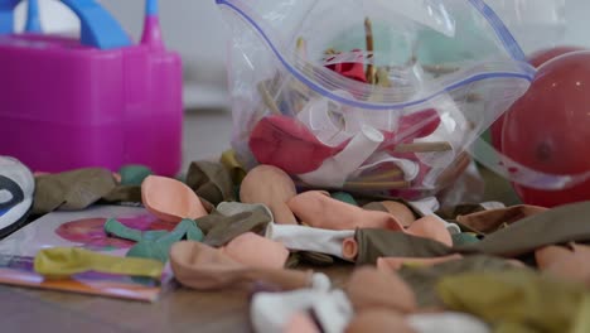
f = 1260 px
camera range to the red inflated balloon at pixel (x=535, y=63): 97 cm
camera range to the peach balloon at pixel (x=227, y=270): 76 cm
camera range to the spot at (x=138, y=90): 106 cm
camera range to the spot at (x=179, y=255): 77 cm
